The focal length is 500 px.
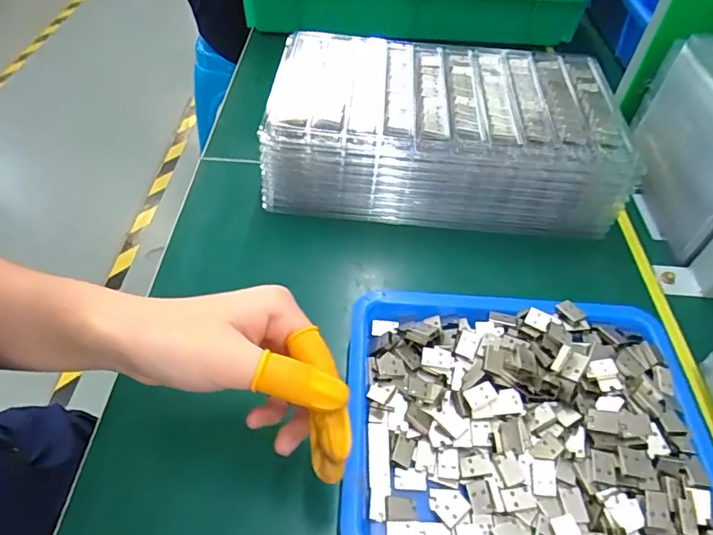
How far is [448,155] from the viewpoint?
1.280 ft

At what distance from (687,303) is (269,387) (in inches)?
13.82

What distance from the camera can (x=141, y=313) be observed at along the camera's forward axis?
0.24 m

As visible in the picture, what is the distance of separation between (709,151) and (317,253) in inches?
13.74

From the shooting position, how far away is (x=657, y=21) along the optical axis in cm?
48.2

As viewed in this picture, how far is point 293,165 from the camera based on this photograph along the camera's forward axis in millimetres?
407

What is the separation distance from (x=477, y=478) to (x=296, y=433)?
11.5 centimetres

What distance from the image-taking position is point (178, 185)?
1.74m

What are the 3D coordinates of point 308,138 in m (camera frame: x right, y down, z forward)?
(-0.037, -0.101, 0.393)

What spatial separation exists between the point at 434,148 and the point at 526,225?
11.2 centimetres

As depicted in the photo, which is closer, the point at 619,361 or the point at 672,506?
the point at 672,506

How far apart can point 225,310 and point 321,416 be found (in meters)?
0.07

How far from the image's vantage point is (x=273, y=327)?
246mm

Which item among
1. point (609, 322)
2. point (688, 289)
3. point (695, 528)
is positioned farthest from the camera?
point (688, 289)

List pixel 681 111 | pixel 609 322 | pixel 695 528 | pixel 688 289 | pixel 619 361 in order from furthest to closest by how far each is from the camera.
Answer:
pixel 681 111, pixel 688 289, pixel 609 322, pixel 619 361, pixel 695 528

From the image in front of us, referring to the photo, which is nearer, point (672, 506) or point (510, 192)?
point (672, 506)

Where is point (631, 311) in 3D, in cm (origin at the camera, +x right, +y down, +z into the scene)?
(19.4, 3.1, 35.4)

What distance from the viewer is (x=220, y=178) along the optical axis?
0.47 metres

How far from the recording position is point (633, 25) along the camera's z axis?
59.3 centimetres

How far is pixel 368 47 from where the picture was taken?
0.47 m

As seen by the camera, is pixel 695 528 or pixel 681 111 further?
pixel 681 111

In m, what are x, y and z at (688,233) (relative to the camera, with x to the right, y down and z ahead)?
(0.275, -0.028, 0.415)

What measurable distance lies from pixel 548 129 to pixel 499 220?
3.25 inches
